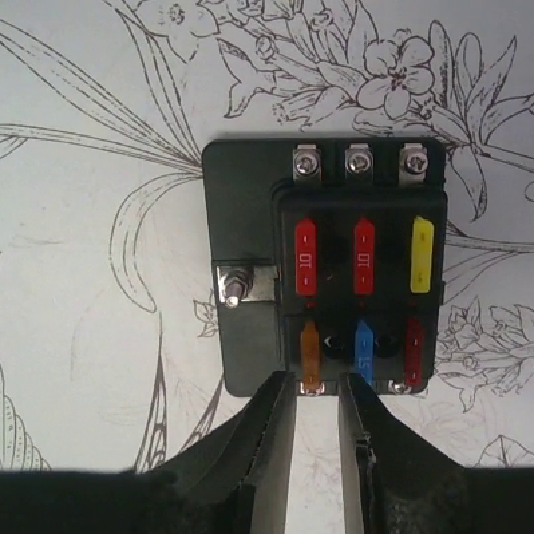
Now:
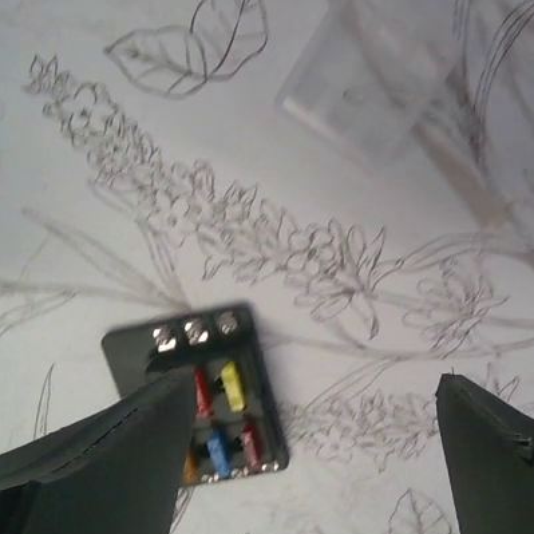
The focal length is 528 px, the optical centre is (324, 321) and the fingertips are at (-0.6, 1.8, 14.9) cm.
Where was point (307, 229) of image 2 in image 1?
[393, 37]
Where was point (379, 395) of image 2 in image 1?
[476, 305]
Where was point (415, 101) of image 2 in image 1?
out of view
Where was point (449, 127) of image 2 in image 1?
out of view
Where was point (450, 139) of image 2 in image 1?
out of view
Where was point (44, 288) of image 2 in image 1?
out of view
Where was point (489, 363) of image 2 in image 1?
out of view
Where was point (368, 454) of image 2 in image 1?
[452, 387]
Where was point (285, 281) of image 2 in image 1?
[355, 124]
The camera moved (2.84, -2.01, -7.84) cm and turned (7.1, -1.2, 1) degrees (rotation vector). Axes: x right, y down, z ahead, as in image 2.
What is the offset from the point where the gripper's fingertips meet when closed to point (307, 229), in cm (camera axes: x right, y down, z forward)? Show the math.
Match in image 1: (393, 37)
Lens distortion: small
Corrected for the turn = (393, 37) rotated by (-7.1, 1.2, -1) degrees = (396, 115)
Disparity in y = 115 − 229 = -114 px
Pixels from centre = 115 − 321 = -206 px
Depth = (focal length × move down − pixels from centre × move ahead) ÷ disparity = (528 × (-2.01) − (-206) × (-7.84)) ÷ (-114) = (-1061.28 − 1615.04) ÷ (-114) = -2676.32 ÷ (-114) = 23.5 cm
Right of the camera = (x − centre x) × depth ÷ focal length = (307 − 324) × 23.5 ÷ 528 = -0.8 cm
Down from the camera = (y − centre y) × depth ÷ focal length = (229 − 321) × 23.5 ÷ 528 = -4.1 cm
Offset = (right, down, depth) − fingertips = (-0.8, -4.1, 23.5) − (-0.6, 1.8, 14.9) = (-0.2, -5.9, 8.6) cm
Between the fingers? no
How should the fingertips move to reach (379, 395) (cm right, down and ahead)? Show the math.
Match in image 1: (476, 305)
Lens distortion: small
Corrected for the turn = (476, 305) rotated by (-7.1, 1.2, -1) degrees = (489, 368)
Disparity in x = 489 − 379 = 110 px
Pixels from centre = 489 − 324 = 165 px
Depth = (focal length × move right − pixels from centre × move ahead) ÷ disparity = (528 × 2.84 − 165 × (-7.84)) ÷ 110 = (1499.52 − (-1293.6)) ÷ 110 = 2793.12 ÷ 110 = 25.4 cm
Right of the camera = (x − centre x) × depth ÷ focal length = (379 − 324) × 25.4 ÷ 528 = 2.6 cm
Down from the camera = (y − centre y) × depth ÷ focal length = (395 − 321) × 25.4 ÷ 528 = 3.6 cm
Offset = (right, down, depth) − fingertips = (2.6, 3.6, 25.4) − (-0.6, 1.8, 14.9) = (3.2, 1.8, 10.5) cm
Between the fingers? no
